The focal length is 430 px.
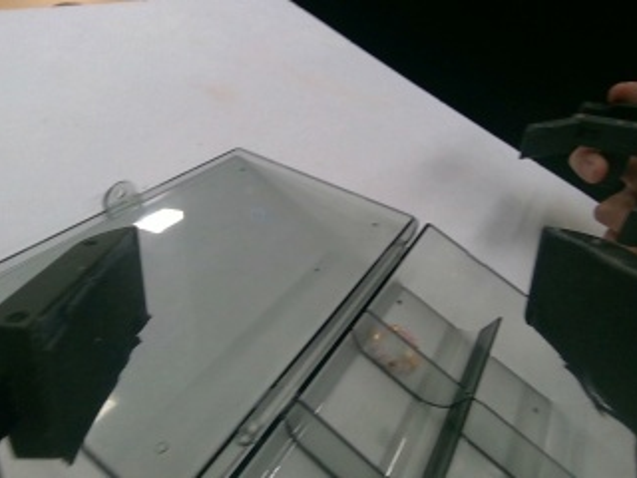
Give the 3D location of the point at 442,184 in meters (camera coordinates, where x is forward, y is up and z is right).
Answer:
(0.366, 0.045, 0.102)

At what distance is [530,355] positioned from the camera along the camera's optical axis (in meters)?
0.239

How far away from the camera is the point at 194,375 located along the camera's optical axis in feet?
0.575

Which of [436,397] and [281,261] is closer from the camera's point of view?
[436,397]

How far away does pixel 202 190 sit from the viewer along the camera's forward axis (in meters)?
0.249

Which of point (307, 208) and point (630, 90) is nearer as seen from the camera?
point (307, 208)

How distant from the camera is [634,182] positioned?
322mm

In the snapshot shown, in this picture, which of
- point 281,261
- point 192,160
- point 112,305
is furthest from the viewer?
point 192,160

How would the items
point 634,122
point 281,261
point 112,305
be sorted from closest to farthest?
point 112,305 → point 281,261 → point 634,122

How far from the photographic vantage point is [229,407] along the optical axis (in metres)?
0.172

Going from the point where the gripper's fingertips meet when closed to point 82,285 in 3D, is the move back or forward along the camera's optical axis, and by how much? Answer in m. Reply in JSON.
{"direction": "back", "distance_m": 0.042}

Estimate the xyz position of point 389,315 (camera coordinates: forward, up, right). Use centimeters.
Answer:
(23.9, -4.2, 3.8)

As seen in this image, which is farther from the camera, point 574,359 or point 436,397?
point 436,397

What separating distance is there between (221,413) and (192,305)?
0.167 ft

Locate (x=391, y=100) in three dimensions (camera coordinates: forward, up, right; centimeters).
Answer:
(43.9, 13.9, 7.2)

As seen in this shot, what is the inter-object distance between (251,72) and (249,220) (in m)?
0.180

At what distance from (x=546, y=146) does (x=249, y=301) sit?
0.796ft

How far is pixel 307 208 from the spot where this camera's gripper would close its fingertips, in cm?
16.6

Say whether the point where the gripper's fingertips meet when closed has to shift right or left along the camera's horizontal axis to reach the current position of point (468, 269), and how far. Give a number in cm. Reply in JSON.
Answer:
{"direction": "right", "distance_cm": 7.6}

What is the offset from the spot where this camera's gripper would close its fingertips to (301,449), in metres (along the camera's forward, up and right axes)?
(0.060, -0.082, -0.010)

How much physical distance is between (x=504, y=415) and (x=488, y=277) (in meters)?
0.070

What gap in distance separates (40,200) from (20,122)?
0.061 metres

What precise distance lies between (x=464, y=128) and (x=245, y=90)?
0.243m

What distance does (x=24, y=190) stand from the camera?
200mm

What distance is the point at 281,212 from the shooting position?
0.263 metres

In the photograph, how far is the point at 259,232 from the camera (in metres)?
0.245

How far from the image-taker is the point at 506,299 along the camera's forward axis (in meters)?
0.228
